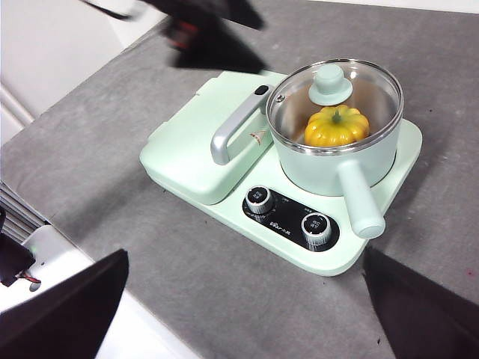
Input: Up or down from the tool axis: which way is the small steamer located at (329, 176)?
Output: down
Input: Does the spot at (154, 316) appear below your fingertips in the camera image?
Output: yes
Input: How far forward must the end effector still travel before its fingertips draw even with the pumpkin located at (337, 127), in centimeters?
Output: 31.3
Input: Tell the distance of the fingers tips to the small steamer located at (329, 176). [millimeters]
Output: 289
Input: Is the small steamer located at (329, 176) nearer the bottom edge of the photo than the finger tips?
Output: no
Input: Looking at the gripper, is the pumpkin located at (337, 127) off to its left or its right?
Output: right
